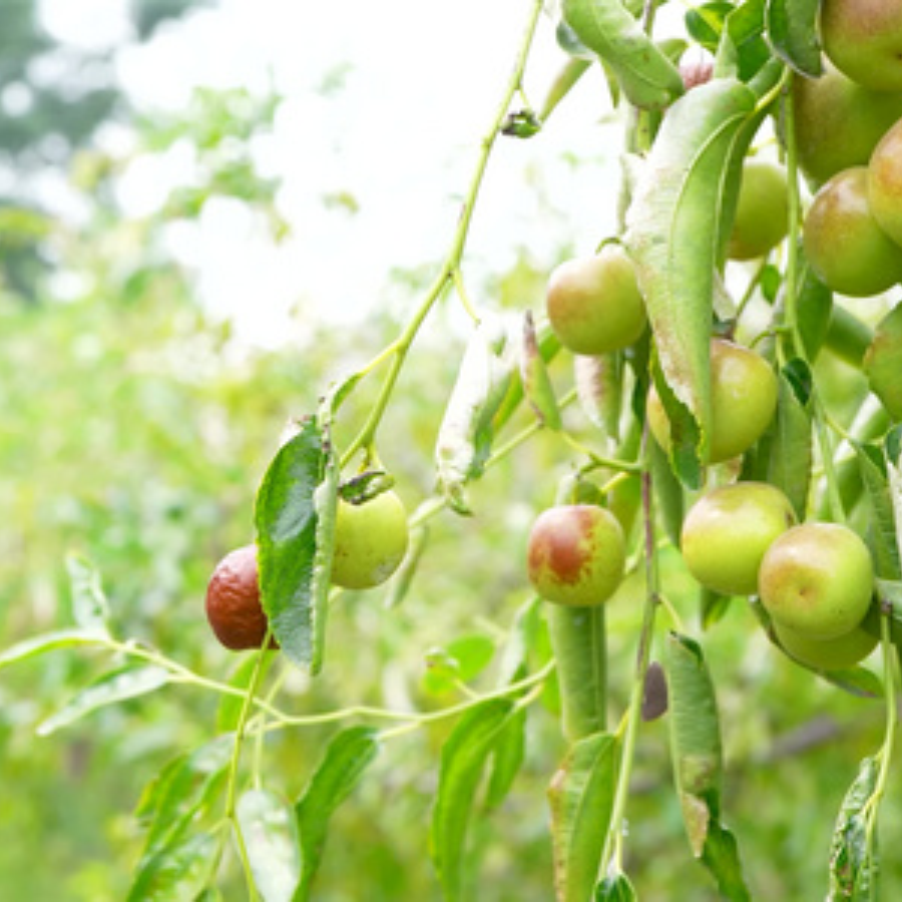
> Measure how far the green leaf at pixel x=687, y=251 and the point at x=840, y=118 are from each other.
2 inches
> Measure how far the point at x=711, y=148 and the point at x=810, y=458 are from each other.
2 inches
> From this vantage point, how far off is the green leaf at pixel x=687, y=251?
15 inches
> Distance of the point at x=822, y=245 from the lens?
16 inches
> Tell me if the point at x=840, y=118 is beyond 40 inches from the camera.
no
